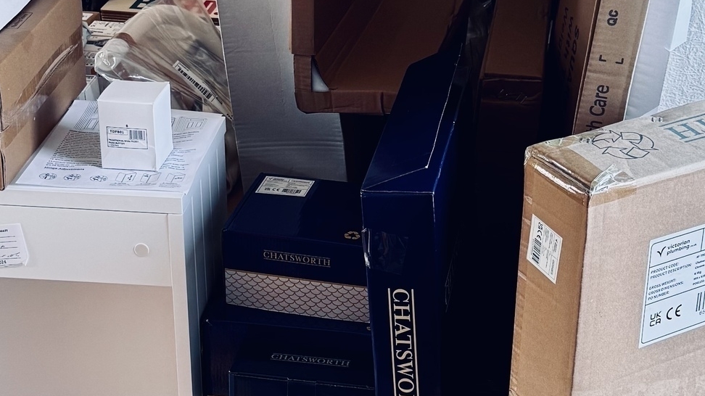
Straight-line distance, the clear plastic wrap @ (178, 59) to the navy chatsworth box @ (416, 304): 80cm.
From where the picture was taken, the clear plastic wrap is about 283cm away.
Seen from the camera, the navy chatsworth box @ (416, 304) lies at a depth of 217cm.
